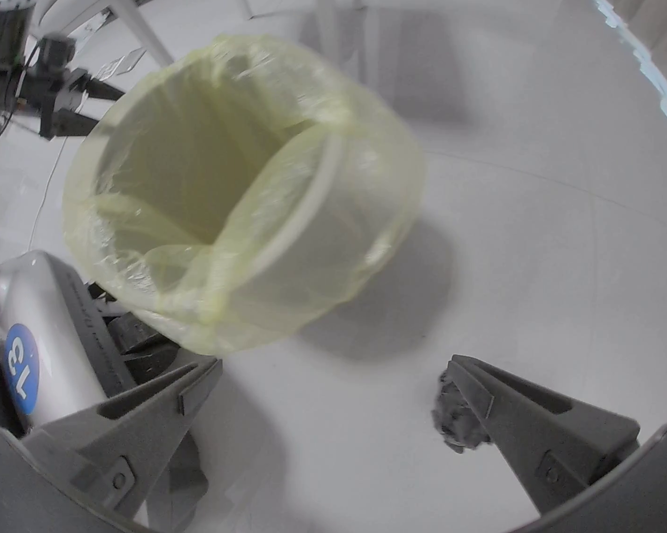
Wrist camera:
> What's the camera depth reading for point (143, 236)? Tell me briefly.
6.4 inches, roughly.
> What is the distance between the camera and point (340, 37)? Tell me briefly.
Estimated at 16.7 inches.
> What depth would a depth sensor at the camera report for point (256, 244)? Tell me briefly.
Point (256, 244) sits about 4.8 inches away.
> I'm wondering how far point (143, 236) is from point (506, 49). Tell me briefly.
Just about 30.9 inches.
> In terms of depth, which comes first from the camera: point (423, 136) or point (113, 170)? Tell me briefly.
That would be point (113, 170).
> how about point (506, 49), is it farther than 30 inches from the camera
no
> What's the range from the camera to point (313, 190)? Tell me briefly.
I'd estimate 4.7 inches.
